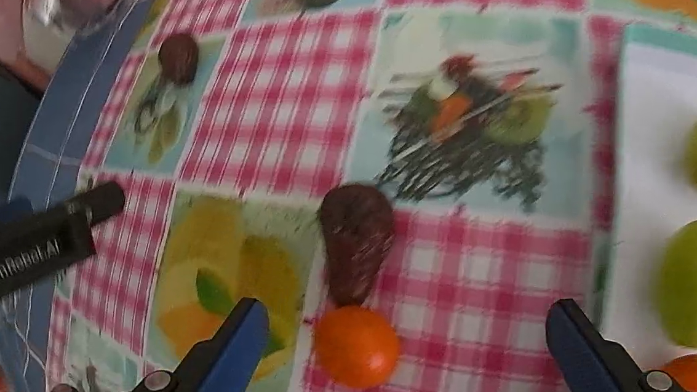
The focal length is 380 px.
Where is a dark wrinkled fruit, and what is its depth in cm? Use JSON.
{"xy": [356, 213], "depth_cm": 14.8}
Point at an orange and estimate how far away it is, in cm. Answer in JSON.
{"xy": [356, 344], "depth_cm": 13.2}
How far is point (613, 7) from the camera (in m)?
0.169
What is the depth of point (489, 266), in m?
0.156
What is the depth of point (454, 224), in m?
0.165
